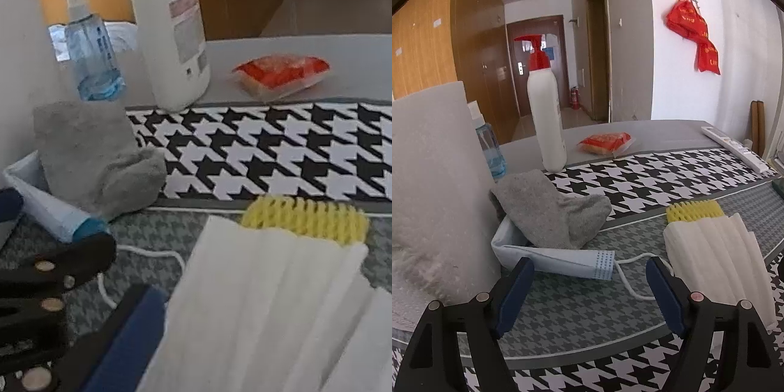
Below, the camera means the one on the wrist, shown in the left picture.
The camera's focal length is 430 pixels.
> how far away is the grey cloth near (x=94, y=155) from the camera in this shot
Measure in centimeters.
approx. 29.7 centimeters
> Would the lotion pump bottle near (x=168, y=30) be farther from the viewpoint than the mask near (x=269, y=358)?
yep
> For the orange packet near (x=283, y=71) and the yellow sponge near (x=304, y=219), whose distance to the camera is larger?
the orange packet
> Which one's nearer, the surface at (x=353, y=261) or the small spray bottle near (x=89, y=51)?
the surface at (x=353, y=261)
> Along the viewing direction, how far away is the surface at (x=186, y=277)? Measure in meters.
approx. 0.200 meters
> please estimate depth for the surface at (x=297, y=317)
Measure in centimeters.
approx. 16.7 centimeters
